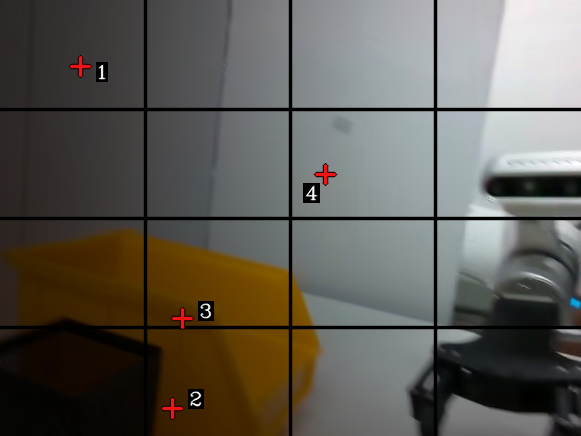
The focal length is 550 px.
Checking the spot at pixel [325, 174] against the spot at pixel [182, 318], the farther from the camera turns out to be the spot at pixel [325, 174].
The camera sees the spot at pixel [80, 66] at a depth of 22.3 inches.
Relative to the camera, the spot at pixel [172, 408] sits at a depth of 15.1 inches.
